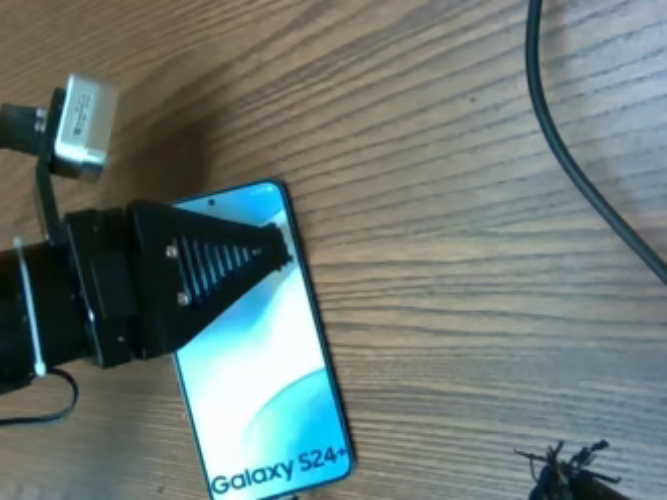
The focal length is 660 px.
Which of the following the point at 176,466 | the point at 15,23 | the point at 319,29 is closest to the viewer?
the point at 319,29

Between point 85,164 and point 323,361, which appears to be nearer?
point 85,164

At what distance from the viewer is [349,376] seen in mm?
340

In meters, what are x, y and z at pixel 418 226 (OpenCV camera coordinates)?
(0.038, -0.011, 0.313)

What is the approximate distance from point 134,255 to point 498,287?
6.25 inches

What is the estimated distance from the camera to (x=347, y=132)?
0.324m

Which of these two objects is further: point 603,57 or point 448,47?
point 448,47

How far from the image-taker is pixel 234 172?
359mm

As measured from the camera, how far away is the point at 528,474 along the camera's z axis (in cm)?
30.3

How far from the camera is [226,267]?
11.71 inches

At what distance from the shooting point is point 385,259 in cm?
32.3

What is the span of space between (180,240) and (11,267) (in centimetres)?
7.3

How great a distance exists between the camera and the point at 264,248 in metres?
0.309

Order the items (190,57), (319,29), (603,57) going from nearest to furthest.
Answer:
(603,57), (319,29), (190,57)

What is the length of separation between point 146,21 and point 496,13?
0.204m

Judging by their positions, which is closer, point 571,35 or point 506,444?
point 571,35

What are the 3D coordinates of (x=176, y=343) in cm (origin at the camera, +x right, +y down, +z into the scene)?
(-6.8, 4.1, 27.6)

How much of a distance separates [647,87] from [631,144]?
0.021 meters

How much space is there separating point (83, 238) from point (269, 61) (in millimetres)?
143

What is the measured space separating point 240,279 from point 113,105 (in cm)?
9.8

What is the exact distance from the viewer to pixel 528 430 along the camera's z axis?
0.985 feet

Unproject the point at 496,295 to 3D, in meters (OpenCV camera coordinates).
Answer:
(0.070, 0.020, 0.300)

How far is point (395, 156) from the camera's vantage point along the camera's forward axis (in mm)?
313
